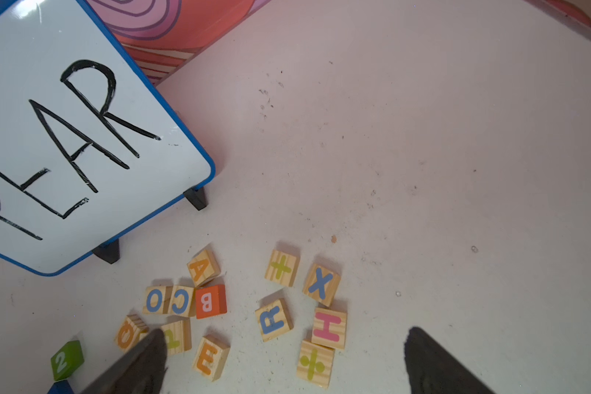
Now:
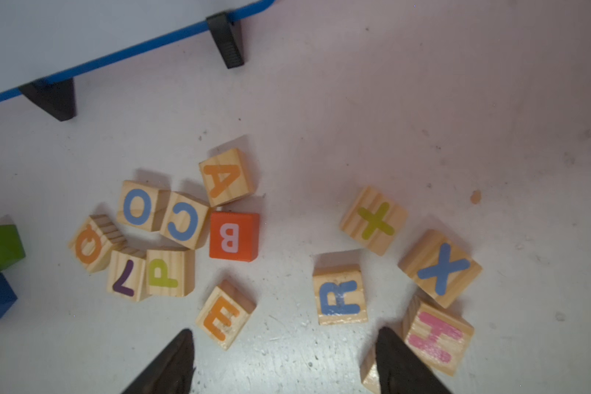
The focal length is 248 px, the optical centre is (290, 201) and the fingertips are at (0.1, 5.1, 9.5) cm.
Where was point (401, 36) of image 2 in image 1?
[278, 172]
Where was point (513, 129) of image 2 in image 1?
[340, 199]
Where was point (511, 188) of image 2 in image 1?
[349, 229]
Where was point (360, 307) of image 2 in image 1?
[284, 322]
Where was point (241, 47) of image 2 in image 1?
[204, 199]
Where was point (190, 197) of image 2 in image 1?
[183, 285]
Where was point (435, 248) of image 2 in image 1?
[313, 272]
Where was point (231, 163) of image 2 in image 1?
[203, 258]
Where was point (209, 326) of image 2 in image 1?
[200, 366]
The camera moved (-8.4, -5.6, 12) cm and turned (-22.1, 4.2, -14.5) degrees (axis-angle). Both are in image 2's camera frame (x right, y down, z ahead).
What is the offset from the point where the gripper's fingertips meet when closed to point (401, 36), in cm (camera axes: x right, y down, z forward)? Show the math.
Match in image 1: (278, 172)
Lens distortion: small
Without the rotation = (278, 172) rotated by (22.1, -4.2, 14.5) degrees = (279, 60)
Parallax in x = 279 - 401 = -122 px
Pixels from centre = 279 - 290 = -11 px
Depth = (focal length * move right - pixels from centre * move ahead) / parallax = (248 * (-8.4) - (-11) * 12) / (-122) = (-2083.2 - (-132)) / (-122) = -1951.2 / (-122) = 16.0 cm
Right of the camera ~ 7.2 cm
Down from the camera ~ -10.0 cm
Offset = (right, down, depth) - fingertips = (7.2, -10.0, 16.0) - (0.1, 5.1, 9.5) = (7.1, -15.1, 6.5) cm
Between the fingers? no
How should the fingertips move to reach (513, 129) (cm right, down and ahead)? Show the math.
Match in image 1: (340, 199)
Lens distortion: small
Without the rotation = (340, 199) rotated by (22.1, -4.2, 14.5) degrees = (336, 111)
Parallax in x = 336 - 513 = -177 px
Pixels from centre = 336 - 290 = 46 px
Depth = (focal length * move right - pixels from centre * move ahead) / parallax = (248 * (-8.4) - 46 * 12) / (-177) = (-2083.2 - 552) / (-177) = -2635.2 / (-177) = 14.9 cm
Right of the camera ~ 13.5 cm
Down from the camera ~ -4.0 cm
Offset = (right, down, depth) - fingertips = (13.5, -4.0, 14.9) - (0.1, 5.1, 9.5) = (13.4, -9.1, 5.4) cm
Between the fingers? no
